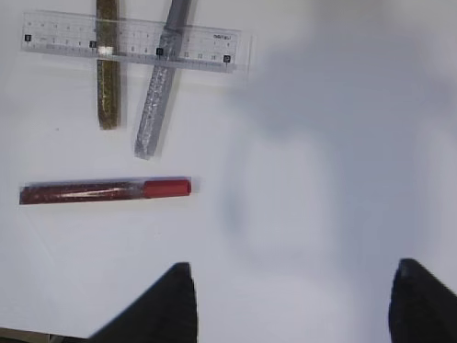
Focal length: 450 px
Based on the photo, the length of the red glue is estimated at thirteen centimetres.
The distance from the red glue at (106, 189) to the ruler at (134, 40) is twelve centimetres.
